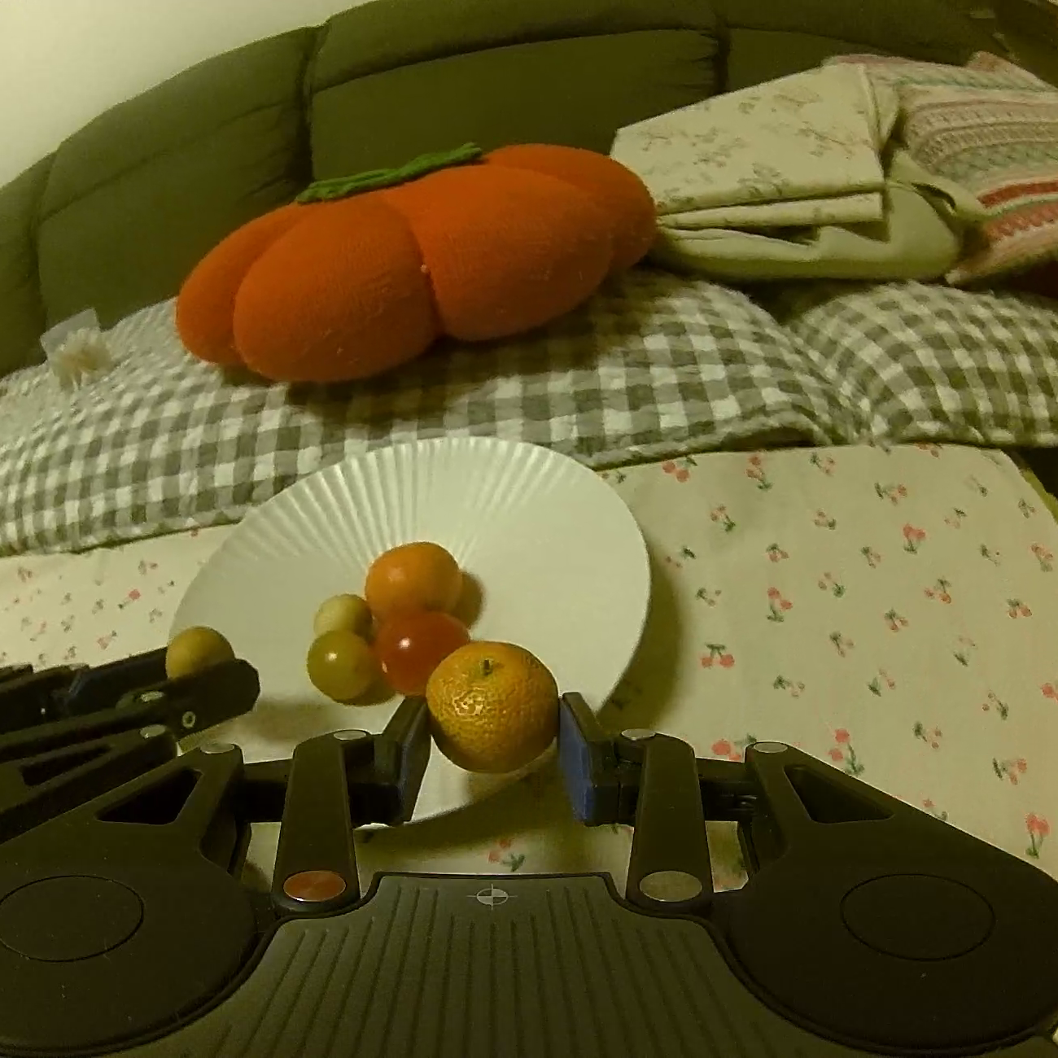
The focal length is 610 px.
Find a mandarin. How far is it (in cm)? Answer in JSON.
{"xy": [491, 706], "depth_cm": 12.6}
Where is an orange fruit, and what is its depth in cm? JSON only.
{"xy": [414, 580], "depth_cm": 25.1}
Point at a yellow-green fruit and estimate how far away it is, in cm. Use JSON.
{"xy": [198, 649], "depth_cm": 18.6}
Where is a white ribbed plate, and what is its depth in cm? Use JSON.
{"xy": [543, 505], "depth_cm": 27.7}
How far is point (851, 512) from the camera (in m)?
0.27
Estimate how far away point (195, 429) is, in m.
0.38
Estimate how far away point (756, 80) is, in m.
0.55
